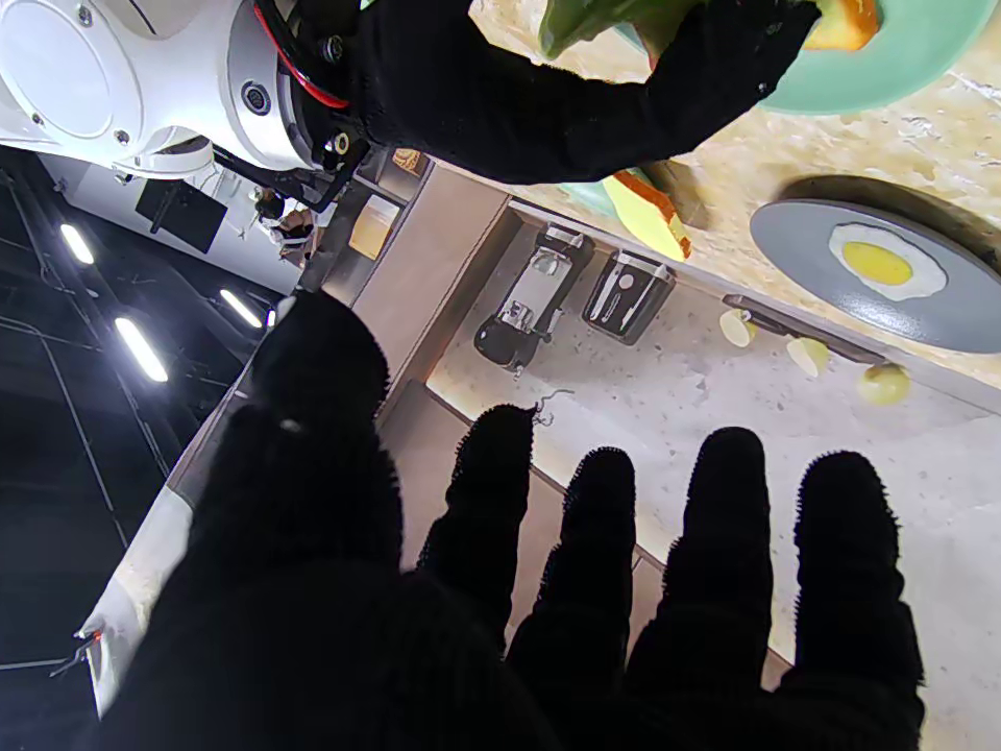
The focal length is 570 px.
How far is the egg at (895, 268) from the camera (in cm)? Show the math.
Actual size ≈ 7.7 cm
Edges: (832, 231), (935, 292)
Apparent size = √((935 − 832)² + (292 − 231)²) = 120 px
Distance from the camera = focal length × actual size ÷ apparent size = 570 × 7.7 ÷ 120 = 36.6 cm
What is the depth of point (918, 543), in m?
0.534
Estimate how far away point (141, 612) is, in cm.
103.5
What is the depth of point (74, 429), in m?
3.360
